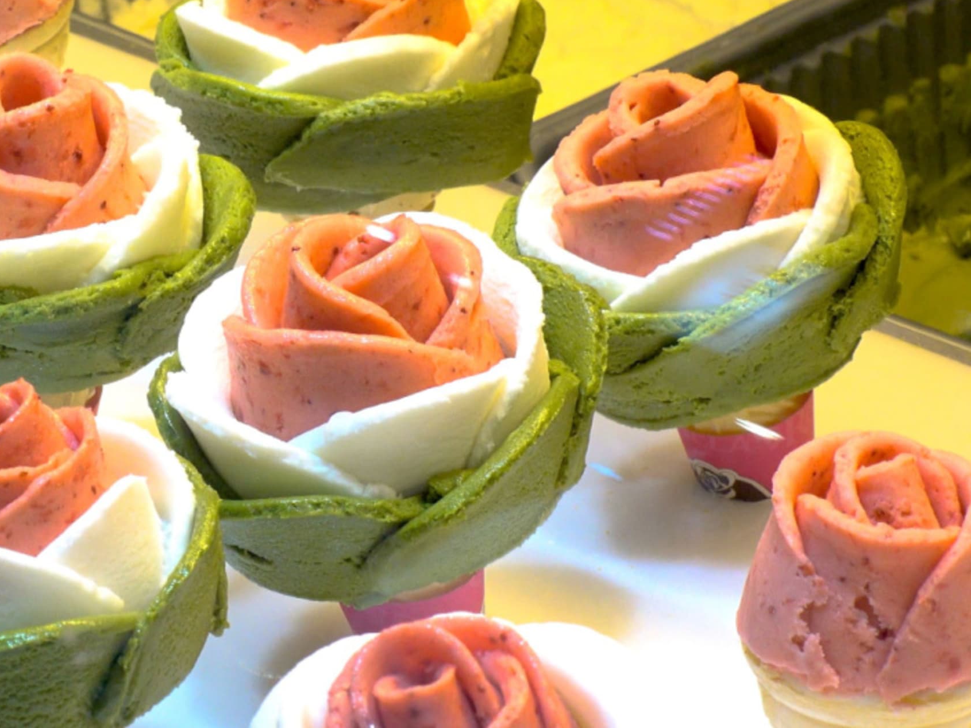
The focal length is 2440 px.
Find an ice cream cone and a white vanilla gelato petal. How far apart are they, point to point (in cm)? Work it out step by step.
Ice cream cone: at (420, 604), depth ≈ 54.6 cm
White vanilla gelato petal: at (378, 428), depth ≈ 48.8 cm
Difference across the image ≈ 4.2 cm
Depth difference = 54.6 - 48.8 = 5.8 cm
Straight-line distance = √(difference across the image² + depth difference²) = √(4.2² + 5.8²) = 7.2 cm
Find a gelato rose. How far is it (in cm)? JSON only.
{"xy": [354, 321], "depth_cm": 49.1}
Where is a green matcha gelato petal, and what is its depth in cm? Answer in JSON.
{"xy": [430, 517], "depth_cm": 49.3}
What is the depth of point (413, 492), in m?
0.504
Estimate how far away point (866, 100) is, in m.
0.611
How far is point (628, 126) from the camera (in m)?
0.562
